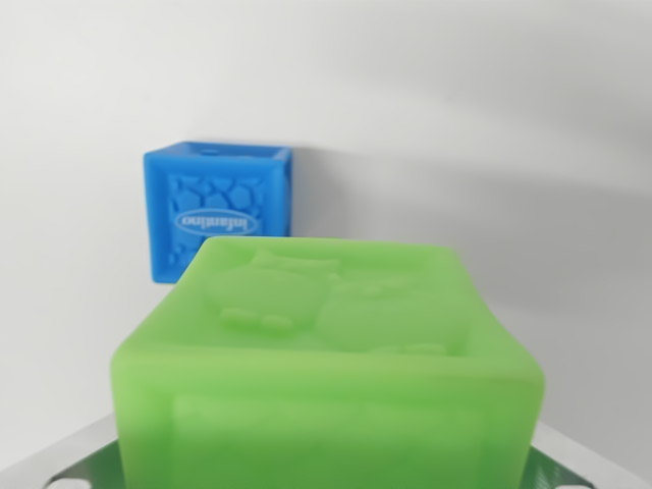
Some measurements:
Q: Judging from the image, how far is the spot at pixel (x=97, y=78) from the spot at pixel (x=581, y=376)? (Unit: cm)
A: 28.8 centimeters
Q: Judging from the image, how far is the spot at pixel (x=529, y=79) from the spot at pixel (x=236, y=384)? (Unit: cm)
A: 22.0 centimeters
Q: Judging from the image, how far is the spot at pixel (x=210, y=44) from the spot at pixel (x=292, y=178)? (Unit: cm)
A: 7.1 centimeters
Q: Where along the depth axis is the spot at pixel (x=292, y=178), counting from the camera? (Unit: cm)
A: 25.3 centimeters
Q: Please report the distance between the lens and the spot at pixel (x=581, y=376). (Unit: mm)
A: 282 millimeters
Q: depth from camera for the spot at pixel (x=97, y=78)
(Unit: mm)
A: 242 millimeters
